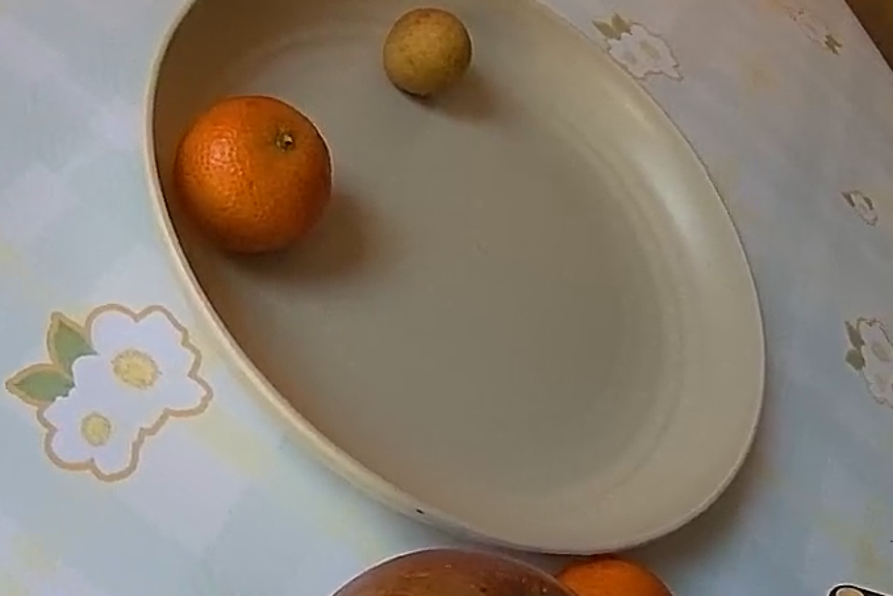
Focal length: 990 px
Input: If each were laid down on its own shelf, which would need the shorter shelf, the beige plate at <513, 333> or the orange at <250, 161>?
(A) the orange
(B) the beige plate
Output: (A)
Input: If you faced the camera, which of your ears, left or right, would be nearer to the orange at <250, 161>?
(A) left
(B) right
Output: (B)
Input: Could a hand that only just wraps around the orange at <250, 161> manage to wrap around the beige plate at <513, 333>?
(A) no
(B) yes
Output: (A)
